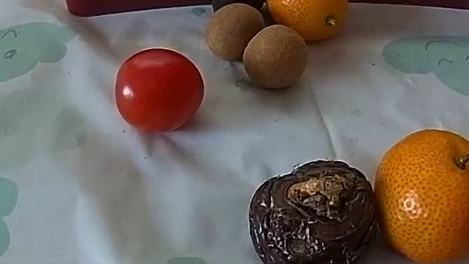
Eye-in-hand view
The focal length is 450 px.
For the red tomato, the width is 0.03 m.
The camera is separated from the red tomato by 0.15 m.
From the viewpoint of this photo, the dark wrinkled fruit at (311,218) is 0.12 m away.
